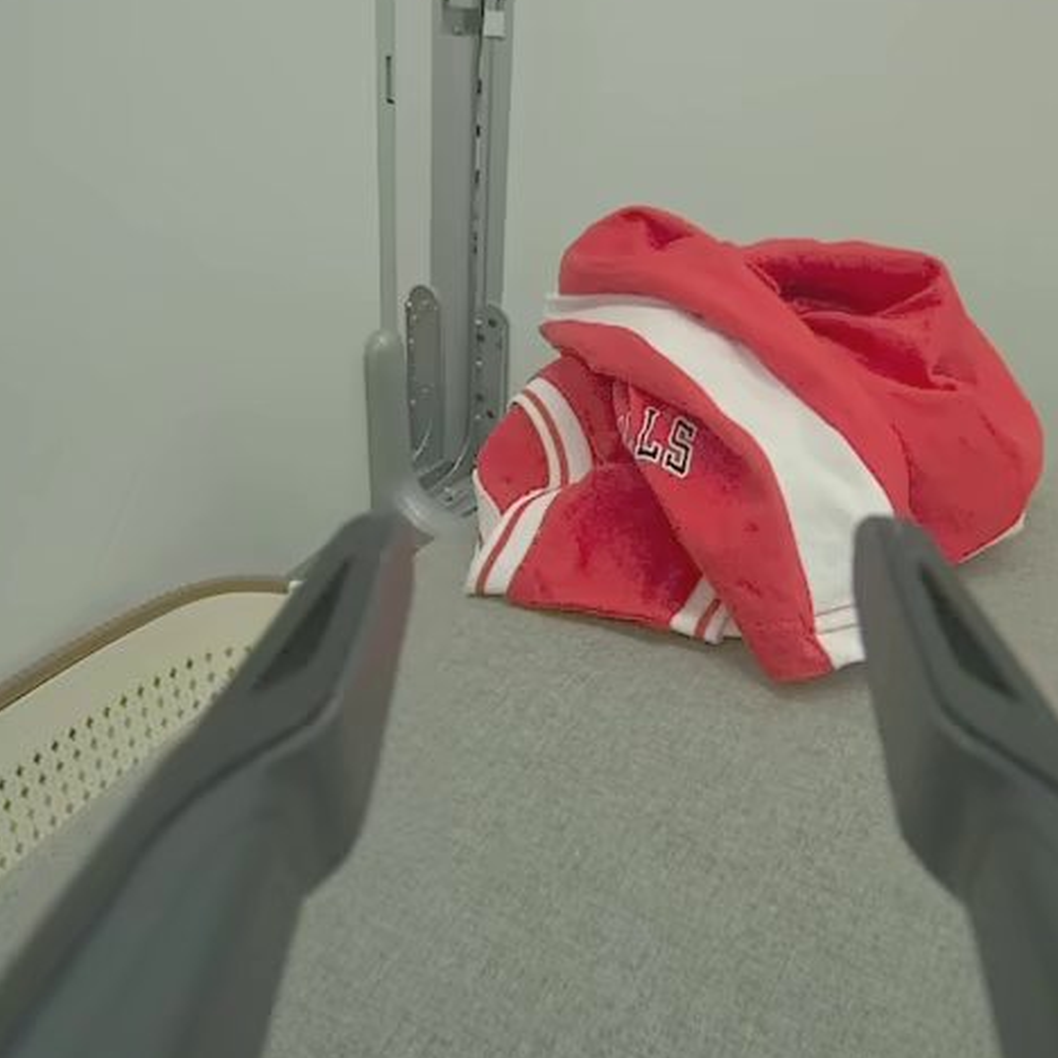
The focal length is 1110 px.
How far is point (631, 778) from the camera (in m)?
0.309
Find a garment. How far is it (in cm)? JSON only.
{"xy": [772, 399], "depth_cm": 37.7}
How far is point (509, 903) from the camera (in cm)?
27.3
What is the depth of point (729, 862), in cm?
28.4
